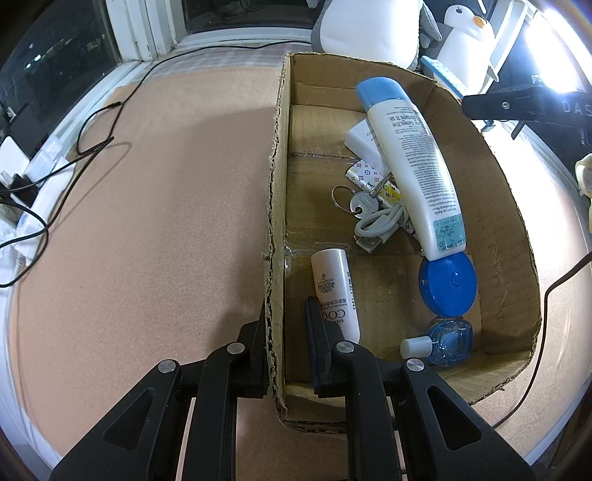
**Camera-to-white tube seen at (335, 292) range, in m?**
0.112

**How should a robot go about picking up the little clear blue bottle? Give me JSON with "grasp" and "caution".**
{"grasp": "Close gently around the sides of the body", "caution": "Avoid squeezing hard or twisting the white cap, since it may contain liquid"}

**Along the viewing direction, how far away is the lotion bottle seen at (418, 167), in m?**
0.122

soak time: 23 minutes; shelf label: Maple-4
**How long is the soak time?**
The soak time is 23 minutes.

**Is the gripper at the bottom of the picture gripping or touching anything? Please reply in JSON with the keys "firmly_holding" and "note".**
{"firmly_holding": "unclear", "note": "The black fingers straddle one wall of the cardboard box, but a firm grip can't be confirmed"}

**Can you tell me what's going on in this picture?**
An open cardboard box holding toiletries, keys and a white cable sits on a beige surface, with black robot grippers nearby and penguin figures in the background.

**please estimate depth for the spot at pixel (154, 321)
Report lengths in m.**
0.126

